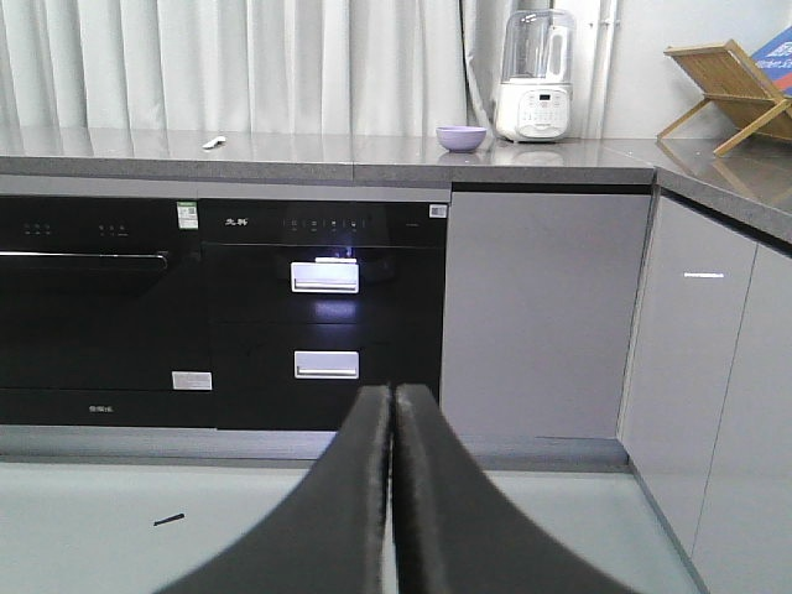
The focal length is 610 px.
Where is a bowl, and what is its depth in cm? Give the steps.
Location: (460, 139)
Endpoints: (438, 139), (483, 139)
Size in pixels = 483 − 438 = 45 px
Physical size ≈ 11.3 cm
Distance = focal length × physical size / size in pixels = 610 × 11.3 / 45 = 153.2 cm
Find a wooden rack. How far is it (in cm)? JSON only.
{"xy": [733, 83], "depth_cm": 160.5}
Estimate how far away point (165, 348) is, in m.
1.558
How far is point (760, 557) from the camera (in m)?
1.015
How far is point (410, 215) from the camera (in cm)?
143.7
